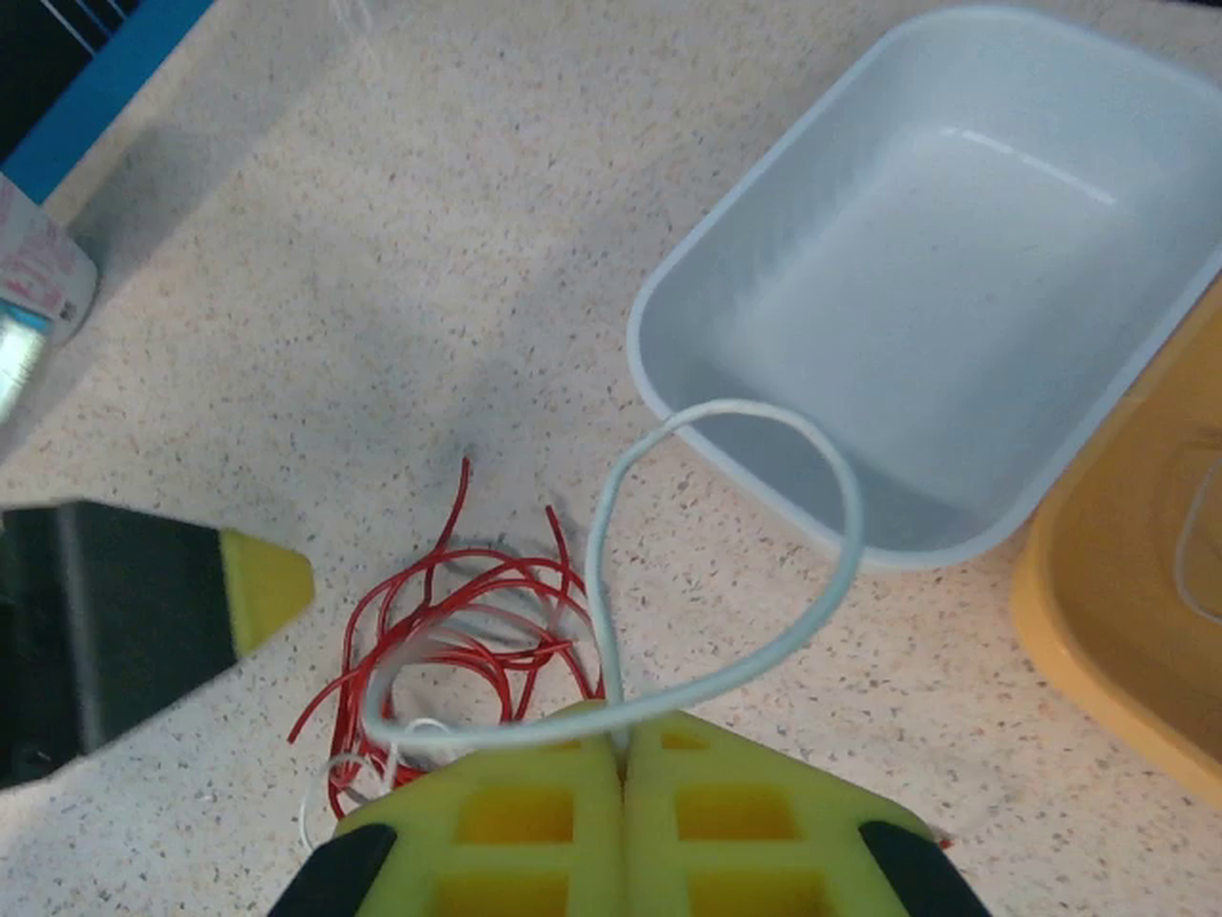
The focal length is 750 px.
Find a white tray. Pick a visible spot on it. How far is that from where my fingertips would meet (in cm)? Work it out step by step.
Where the fingertips would meet: pixel (624, 744), depth ≈ 9.3 cm
White tray: pixel (951, 266), depth ≈ 34.9 cm
Ahead = object depth − fingertip depth = 34.9 − 9.3 = 25.6 cm
Right of the fingertips ≈ 15.7 cm
Down from the fingertips ≈ -12.8 cm
Total distance = √(ahead² + right² + down²) = √(25.6² + 15.7² + (-12.8)²) = 32.6 cm
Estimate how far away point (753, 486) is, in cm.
26.2
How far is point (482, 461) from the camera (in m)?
0.356
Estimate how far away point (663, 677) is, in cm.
30.6
